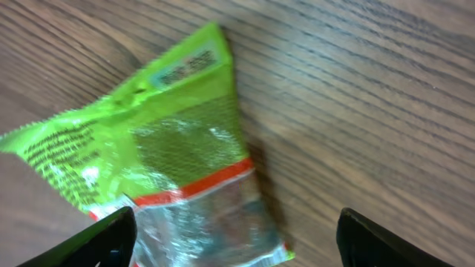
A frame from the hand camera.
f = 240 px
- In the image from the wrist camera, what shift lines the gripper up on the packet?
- Jog 5.0 cm to the left and 0.6 cm up.
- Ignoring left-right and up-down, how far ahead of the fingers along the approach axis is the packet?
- Approx. 4.5 cm.
